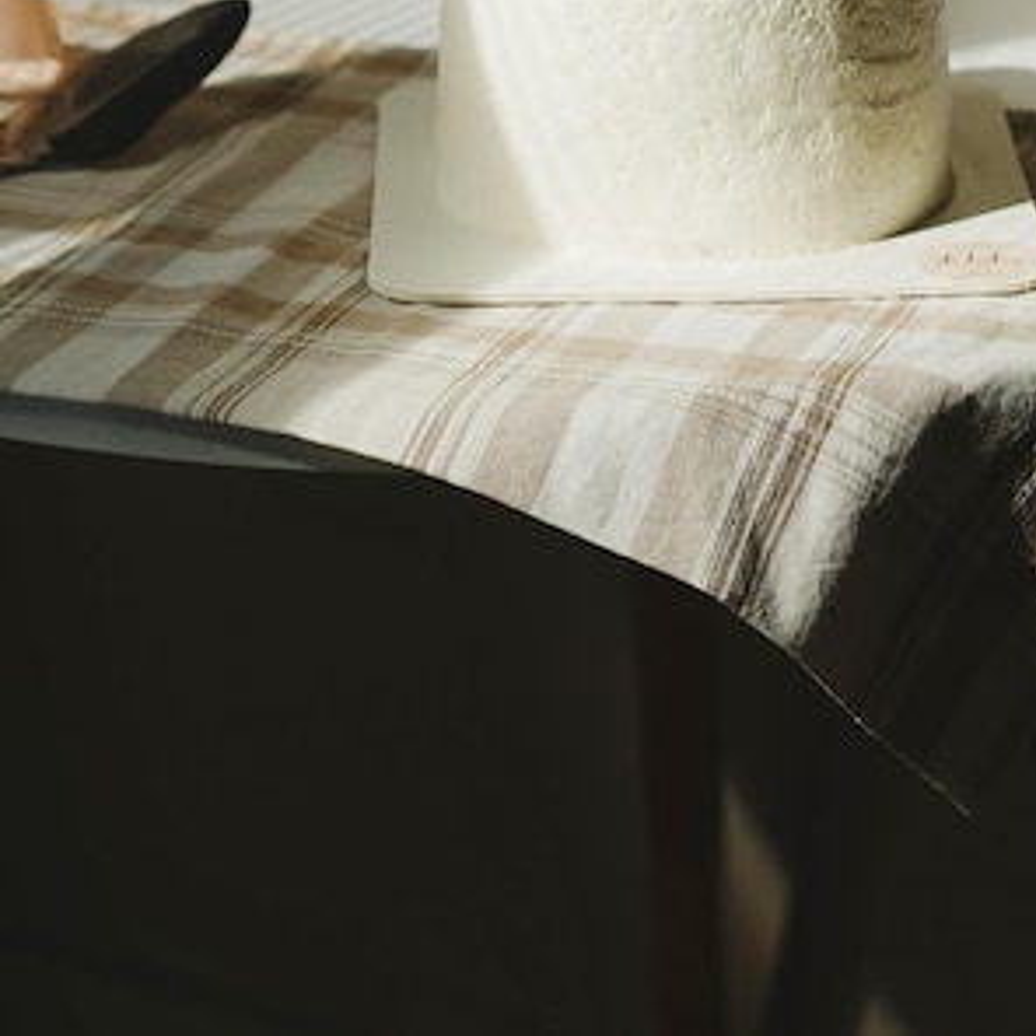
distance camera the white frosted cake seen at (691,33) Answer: About 1.42 meters.
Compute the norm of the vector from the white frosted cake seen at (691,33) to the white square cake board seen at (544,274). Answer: About 0.09 meters.
